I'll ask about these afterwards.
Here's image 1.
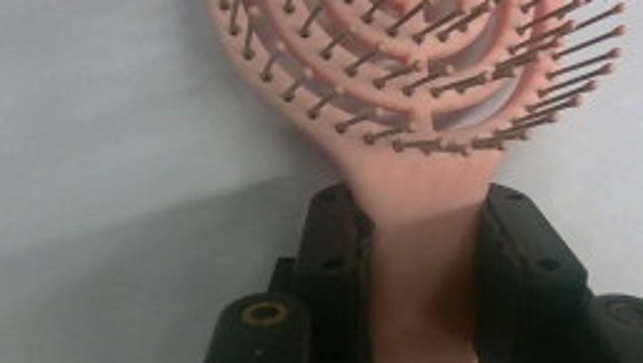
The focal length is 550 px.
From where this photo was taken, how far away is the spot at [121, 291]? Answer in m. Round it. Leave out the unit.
0.10
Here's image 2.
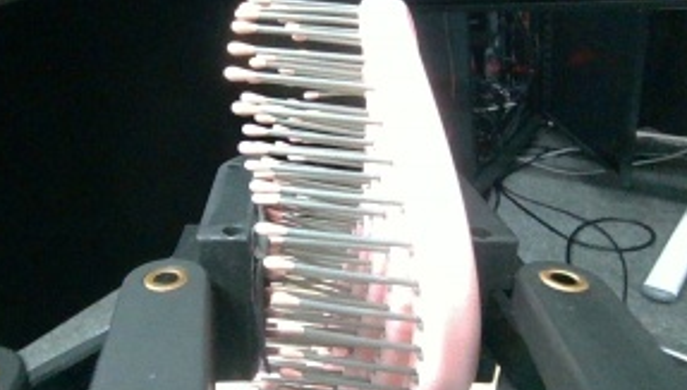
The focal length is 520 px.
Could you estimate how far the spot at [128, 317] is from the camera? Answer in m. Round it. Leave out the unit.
0.06
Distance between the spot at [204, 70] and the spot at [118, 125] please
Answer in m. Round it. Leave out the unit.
0.29
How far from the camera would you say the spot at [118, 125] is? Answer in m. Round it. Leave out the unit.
1.23
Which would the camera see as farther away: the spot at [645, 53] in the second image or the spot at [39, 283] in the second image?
spot at [645, 53] in the second image
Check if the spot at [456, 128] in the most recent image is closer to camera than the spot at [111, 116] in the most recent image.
No
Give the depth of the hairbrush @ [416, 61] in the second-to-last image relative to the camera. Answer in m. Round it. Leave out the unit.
0.08
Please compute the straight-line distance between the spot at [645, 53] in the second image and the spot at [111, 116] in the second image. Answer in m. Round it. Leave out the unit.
1.49
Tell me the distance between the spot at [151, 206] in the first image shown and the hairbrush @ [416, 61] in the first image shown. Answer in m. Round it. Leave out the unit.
0.06
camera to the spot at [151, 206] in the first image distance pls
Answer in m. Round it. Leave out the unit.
0.10
